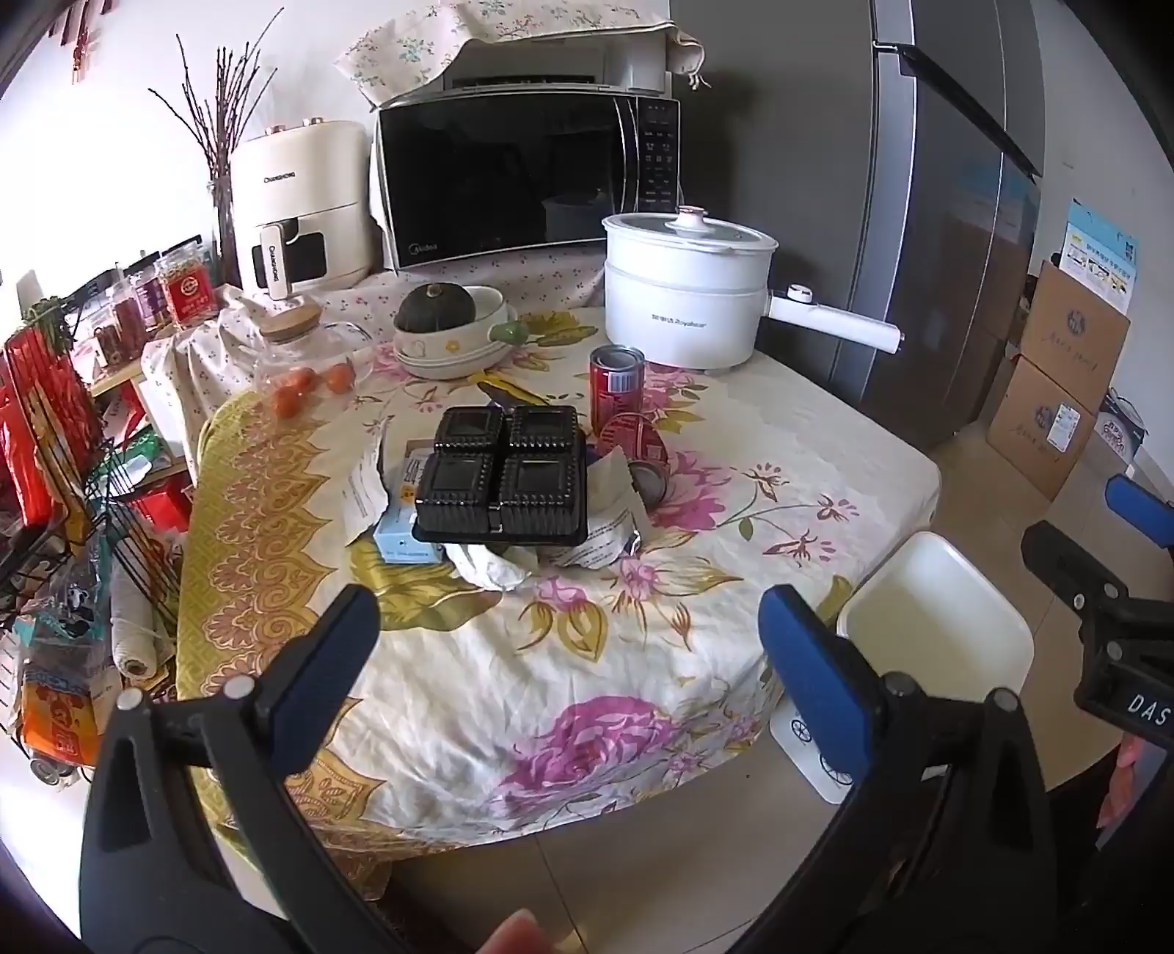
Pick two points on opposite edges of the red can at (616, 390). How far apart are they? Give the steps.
Actual size ≈ 4.7 cm
Edge pixels: (591, 390), (642, 390)
Size in the image = 642 - 591 = 51 px
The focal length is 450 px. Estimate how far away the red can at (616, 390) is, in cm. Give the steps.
Depth = focal length × actual size / size in the image = 450 × 4.7 / 51 = 41.5 cm
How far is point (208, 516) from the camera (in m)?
0.36
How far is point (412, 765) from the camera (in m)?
0.21
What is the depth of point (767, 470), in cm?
40.4
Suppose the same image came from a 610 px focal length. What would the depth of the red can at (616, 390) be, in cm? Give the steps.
Depth = focal length × actual size / size in the image = 610 × 4.7 / 51 = 56.2 cm
